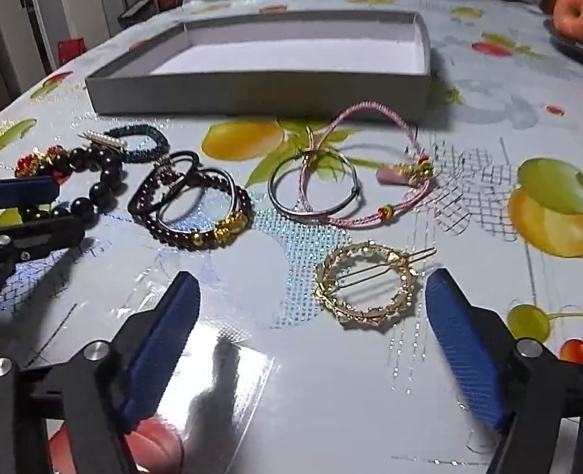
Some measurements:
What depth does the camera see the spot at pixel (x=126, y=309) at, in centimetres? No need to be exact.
The depth is 15 cm.
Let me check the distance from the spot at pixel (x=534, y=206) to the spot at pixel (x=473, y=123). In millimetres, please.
Close to 89 mm.
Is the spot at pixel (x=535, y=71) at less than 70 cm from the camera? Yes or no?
yes
